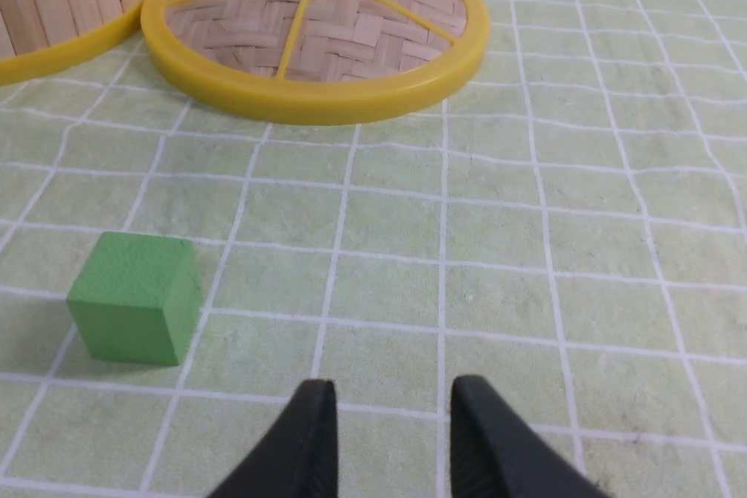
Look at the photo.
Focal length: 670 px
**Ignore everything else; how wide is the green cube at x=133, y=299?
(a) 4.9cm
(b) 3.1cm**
(a)

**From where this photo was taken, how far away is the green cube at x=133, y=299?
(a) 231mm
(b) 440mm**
(a)

